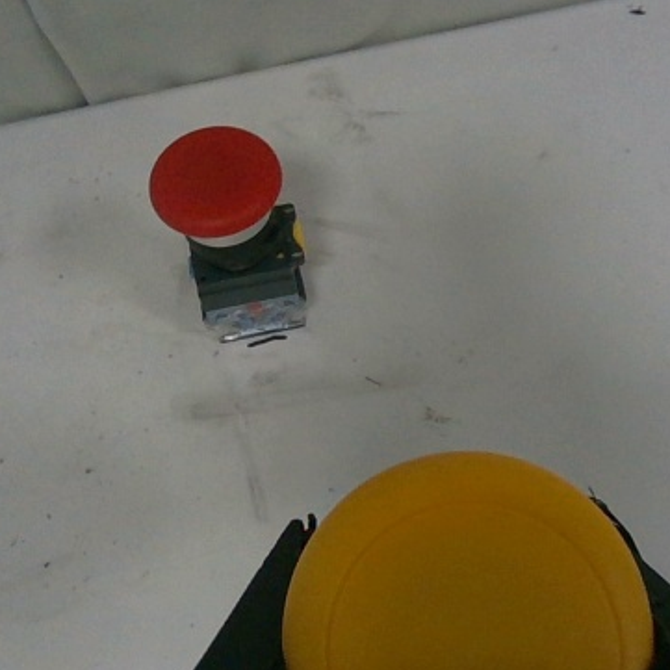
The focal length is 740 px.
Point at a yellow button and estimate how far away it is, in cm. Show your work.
Position in the image: (468, 618)
Edges: (284, 626), (650, 626)
Apparent span = 650 - 284 = 366 px
Actual span ~ 3.7 cm
Depth = focal length * actual span / apparent span = 740 * 3.7 / 366 = 7.5 cm
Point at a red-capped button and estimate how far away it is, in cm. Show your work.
Position in the image: (216, 179)
Edges: (149, 182), (281, 182)
Apparent span = 281 - 149 = 132 px
Actual span ~ 3.8 cm
Depth = focal length * actual span / apparent span = 740 * 3.8 / 132 = 21.3 cm
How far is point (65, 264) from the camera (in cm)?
29.3
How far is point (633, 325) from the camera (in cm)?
27.0
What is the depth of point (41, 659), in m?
0.233
